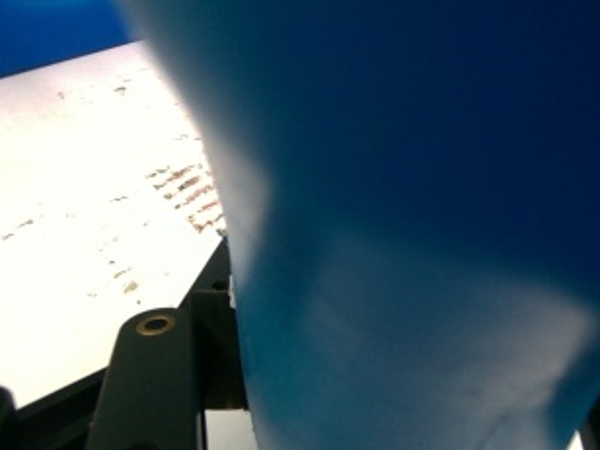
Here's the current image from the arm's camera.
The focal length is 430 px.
Query: Using depth, how far is the spot at <20, 314> from the spot at <137, 139>?
A) 3.5 inches
B) 5.2 inches
C) 1.6 inches
D) 2.4 inches
Result: B)
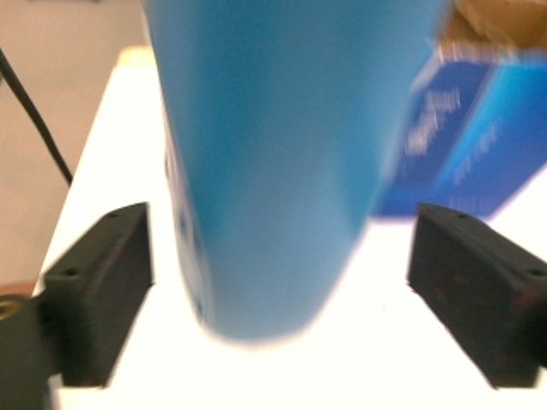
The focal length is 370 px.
Query: Using depth, how far is the spot at <129, 214> from the blue carton at <482, 128>?
A) 27.9 inches
B) 6.6 inches
C) 10.7 inches
D) 17.3 inches
Result: C)
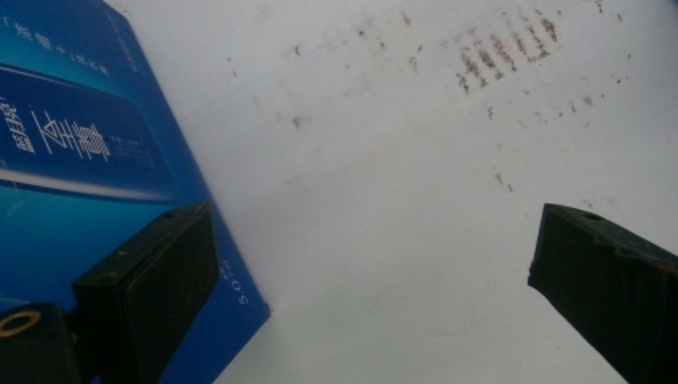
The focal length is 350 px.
Query: Using depth, how far is the spot at <411, 23> from the box at <88, 160>?
A) 1.9 inches
B) 17.4 inches
C) 8.3 inches
D) 3.9 inches
Result: C)
